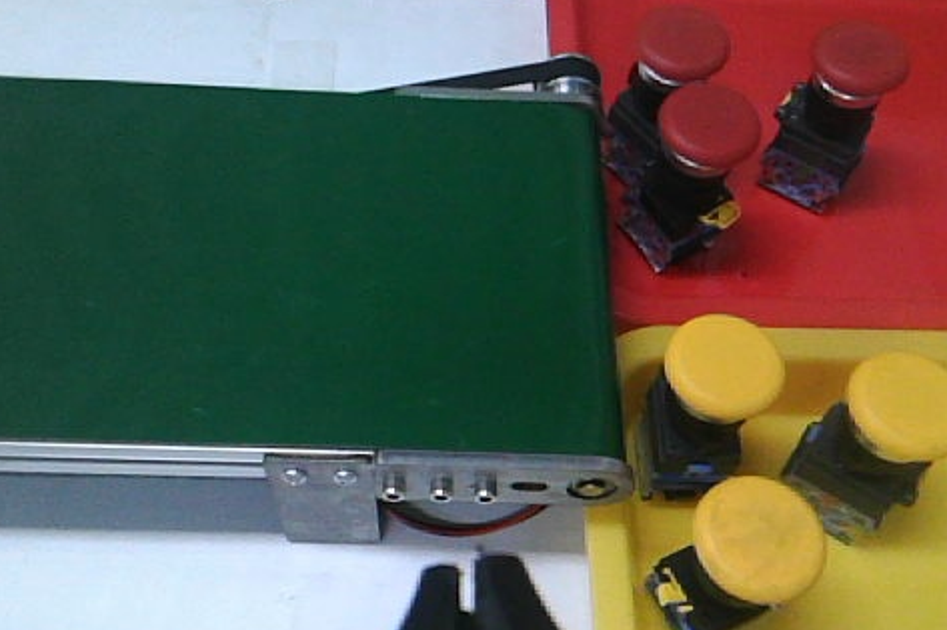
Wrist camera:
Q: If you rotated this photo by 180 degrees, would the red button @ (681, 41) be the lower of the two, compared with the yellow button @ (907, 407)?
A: yes
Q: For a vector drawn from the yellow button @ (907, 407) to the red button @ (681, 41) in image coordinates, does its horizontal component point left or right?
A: left
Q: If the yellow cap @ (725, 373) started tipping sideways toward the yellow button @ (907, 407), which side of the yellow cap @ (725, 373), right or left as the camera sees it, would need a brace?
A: right
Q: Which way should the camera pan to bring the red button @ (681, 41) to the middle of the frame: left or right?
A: right
